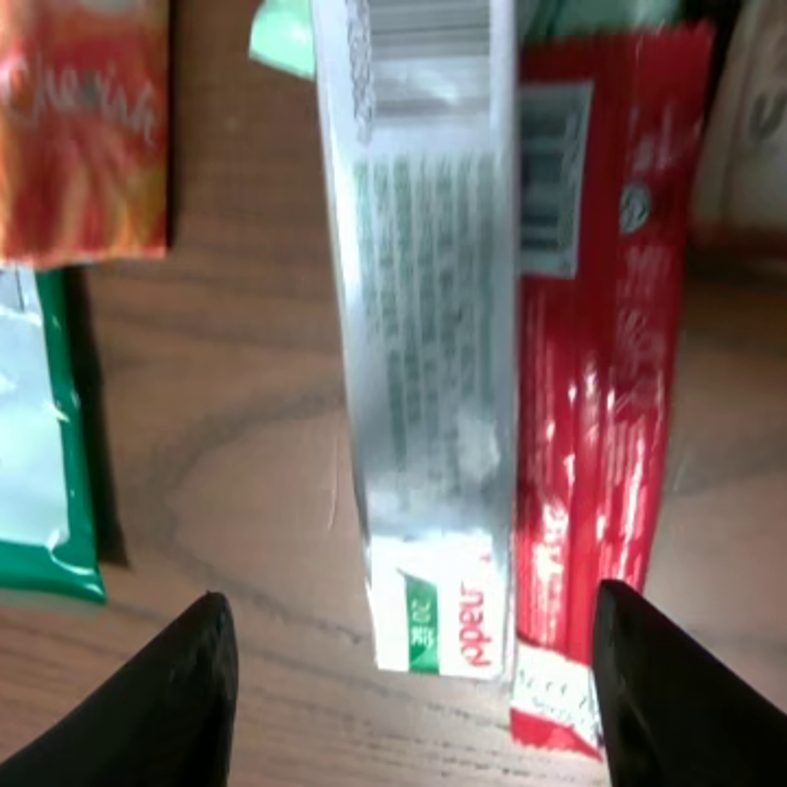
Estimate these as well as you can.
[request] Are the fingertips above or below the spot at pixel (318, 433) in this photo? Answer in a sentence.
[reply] In the photo, the fingertips are below the spot at pixel (318, 433).
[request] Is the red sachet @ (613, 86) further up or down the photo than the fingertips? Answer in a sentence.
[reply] In the photo, the red sachet @ (613, 86) appears further up.
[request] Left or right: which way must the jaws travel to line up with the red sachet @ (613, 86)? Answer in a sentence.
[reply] To line up with the red sachet @ (613, 86), the gripper must shift right.
